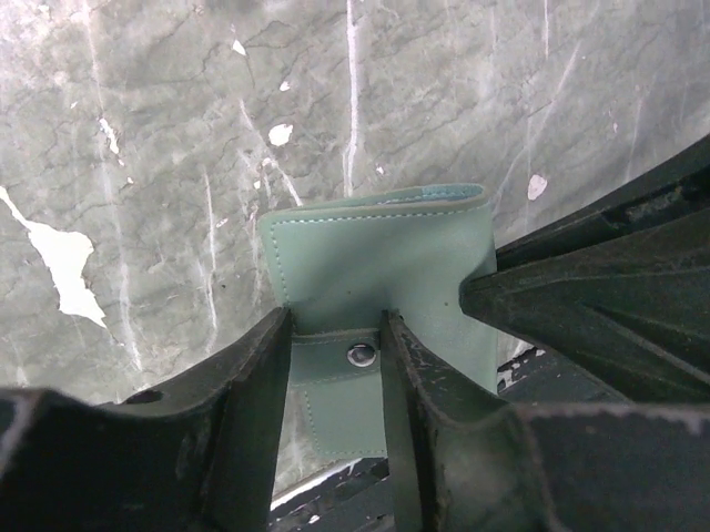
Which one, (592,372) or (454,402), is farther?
(592,372)

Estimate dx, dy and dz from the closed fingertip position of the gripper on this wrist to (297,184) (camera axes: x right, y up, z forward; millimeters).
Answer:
(-21, 48, 3)

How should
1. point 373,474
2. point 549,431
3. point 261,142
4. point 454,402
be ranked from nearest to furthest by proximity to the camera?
point 549,431 < point 454,402 < point 261,142 < point 373,474

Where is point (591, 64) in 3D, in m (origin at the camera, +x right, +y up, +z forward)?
(0.094, 0.081, 0.170)

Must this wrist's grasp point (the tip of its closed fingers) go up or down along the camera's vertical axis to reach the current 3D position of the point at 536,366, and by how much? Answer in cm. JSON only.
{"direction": "down", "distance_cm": 2.8}

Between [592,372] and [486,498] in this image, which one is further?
[592,372]

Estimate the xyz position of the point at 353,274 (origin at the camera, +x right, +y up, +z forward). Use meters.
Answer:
(0.000, -0.002, 0.141)

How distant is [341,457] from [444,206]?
4.26 inches

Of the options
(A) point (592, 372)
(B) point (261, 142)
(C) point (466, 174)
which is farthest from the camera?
(C) point (466, 174)

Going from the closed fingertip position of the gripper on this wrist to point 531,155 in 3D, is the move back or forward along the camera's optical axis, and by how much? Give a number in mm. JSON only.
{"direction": "forward", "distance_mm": 25}

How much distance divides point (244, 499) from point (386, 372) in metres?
0.060

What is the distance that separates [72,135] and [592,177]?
0.196 m

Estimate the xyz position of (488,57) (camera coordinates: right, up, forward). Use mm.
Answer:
(49, 78, 158)

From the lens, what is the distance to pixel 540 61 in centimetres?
16.4

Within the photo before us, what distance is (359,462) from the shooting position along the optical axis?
0.640ft

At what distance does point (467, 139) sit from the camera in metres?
0.165

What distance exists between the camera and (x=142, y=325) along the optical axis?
0.498 ft

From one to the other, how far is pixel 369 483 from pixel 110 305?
0.448 feet

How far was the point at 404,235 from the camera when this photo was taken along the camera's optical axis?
13.3 centimetres

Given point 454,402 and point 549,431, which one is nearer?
point 549,431

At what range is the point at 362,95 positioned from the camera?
0.492 feet

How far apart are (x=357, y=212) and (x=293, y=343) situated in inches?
2.05

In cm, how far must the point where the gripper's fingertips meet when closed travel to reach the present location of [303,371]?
2.8

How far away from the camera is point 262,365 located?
0.098m

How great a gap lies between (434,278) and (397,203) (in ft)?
0.088

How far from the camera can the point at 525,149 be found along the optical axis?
0.173 metres

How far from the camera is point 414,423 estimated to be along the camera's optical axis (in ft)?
0.252
